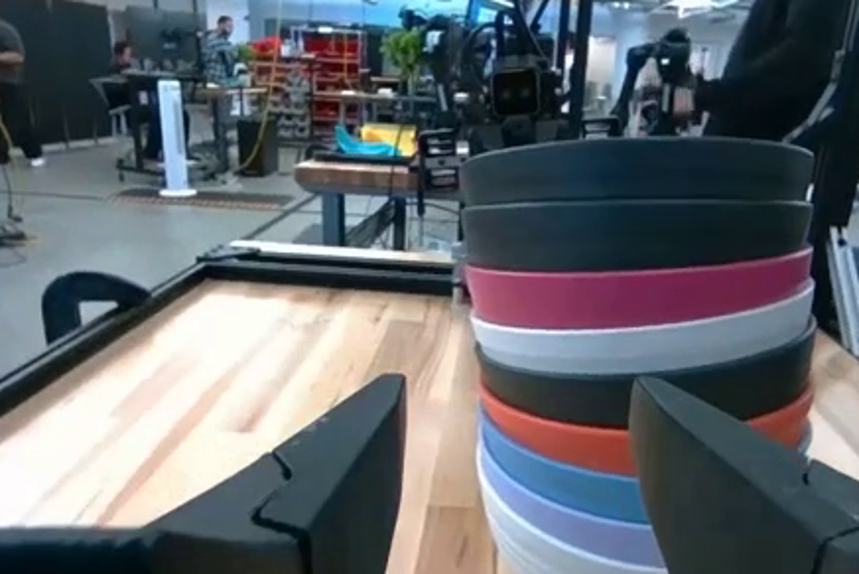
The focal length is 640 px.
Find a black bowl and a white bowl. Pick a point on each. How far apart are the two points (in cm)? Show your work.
Black bowl: at (592, 170), depth ≈ 21.8 cm
White bowl: at (670, 348), depth ≈ 21.6 cm
Difference across the image ≈ 6.6 cm
Depth difference = 21.8 - 21.6 = 0.2 cm
Straight-line distance = √(difference across the image² + depth difference²) = √(6.6² + 0.2²) = 6.6 cm
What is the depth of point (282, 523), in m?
0.060
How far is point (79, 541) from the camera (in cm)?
3.5
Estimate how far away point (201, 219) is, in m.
4.673
